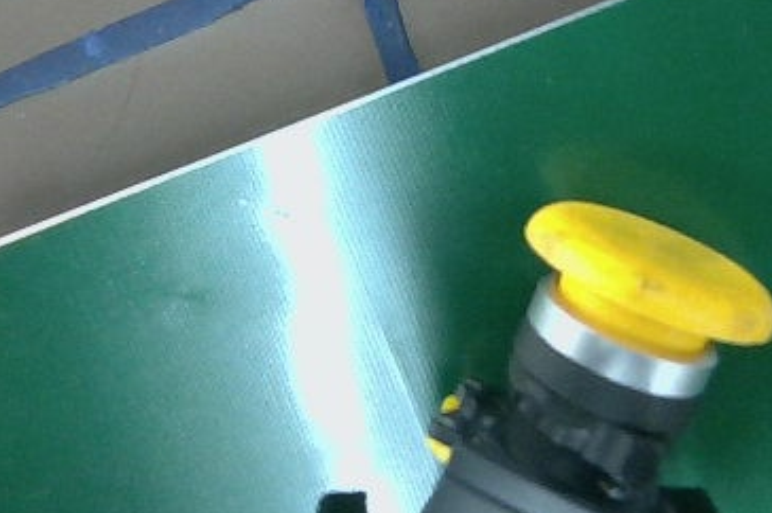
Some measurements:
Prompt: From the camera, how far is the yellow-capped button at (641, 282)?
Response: 148 mm

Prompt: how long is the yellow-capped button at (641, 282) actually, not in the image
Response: 41 mm

